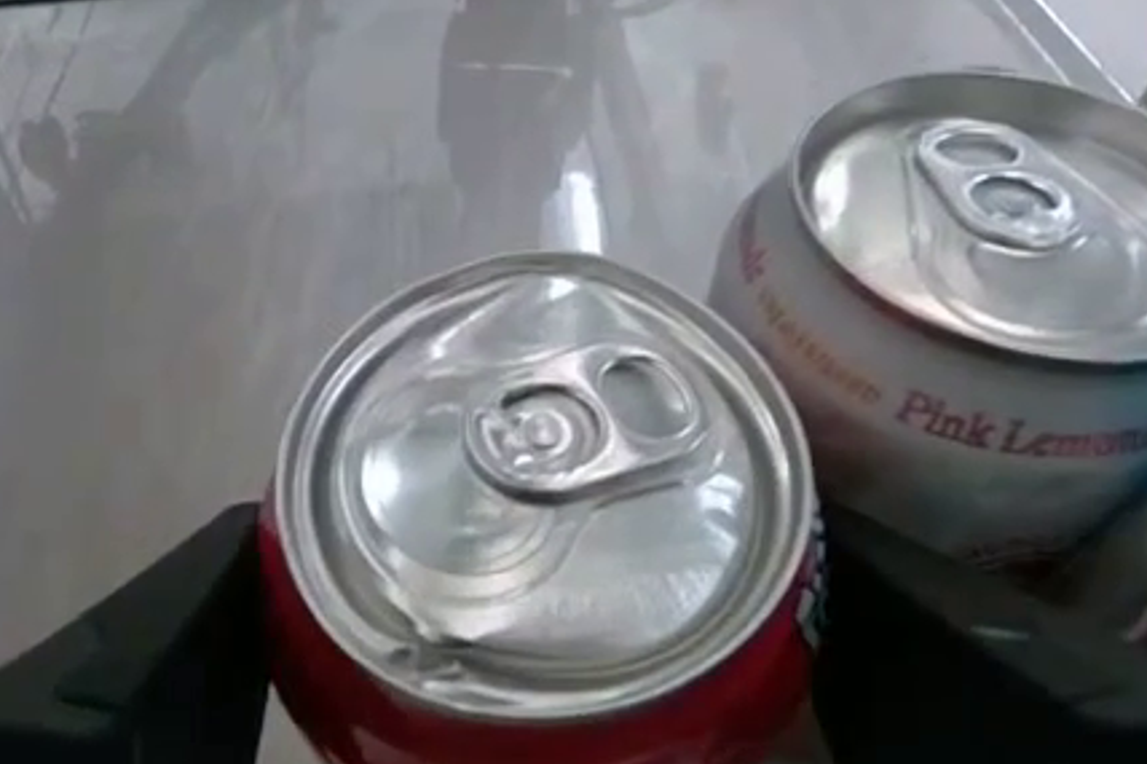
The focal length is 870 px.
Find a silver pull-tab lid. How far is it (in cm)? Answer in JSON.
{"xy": [542, 534], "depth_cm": 8.3}
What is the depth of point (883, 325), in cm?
10.3
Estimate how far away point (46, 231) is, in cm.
31.7
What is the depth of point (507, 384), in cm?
9.2
